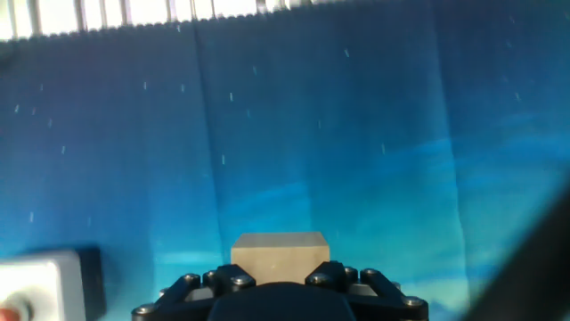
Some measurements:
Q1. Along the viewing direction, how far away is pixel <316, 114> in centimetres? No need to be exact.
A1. 37 cm or so.

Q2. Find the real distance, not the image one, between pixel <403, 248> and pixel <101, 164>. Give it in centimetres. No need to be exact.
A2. Looks like 28 cm.

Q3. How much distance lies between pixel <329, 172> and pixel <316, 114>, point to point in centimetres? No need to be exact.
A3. That's roughly 5 cm.

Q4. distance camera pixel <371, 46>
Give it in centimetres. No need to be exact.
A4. Roughly 36 cm from the viewpoint.

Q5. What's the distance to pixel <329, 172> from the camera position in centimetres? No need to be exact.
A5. 37 cm.

